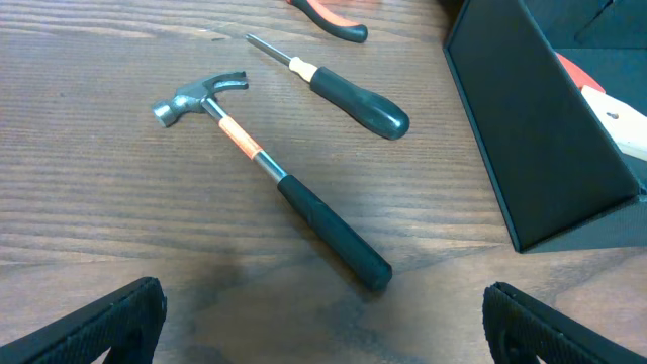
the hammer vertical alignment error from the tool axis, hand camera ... Up 2.6 centimetres
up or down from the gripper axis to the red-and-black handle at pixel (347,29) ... Up
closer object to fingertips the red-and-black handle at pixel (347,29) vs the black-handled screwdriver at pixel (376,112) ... The black-handled screwdriver
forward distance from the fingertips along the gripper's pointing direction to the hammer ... 14.7 centimetres
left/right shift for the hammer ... Left 8.6 centimetres
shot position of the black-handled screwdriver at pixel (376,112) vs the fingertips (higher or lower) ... Higher
